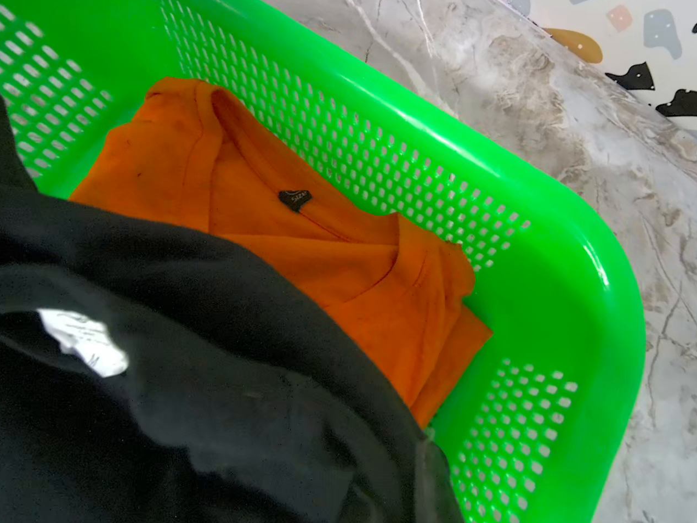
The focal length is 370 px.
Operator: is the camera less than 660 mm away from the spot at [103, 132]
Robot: yes
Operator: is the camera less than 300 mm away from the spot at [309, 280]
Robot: yes
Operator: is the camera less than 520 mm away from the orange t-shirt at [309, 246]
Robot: yes
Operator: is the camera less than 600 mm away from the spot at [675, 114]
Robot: yes
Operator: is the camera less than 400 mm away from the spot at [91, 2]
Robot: yes
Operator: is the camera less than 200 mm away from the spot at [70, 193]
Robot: no
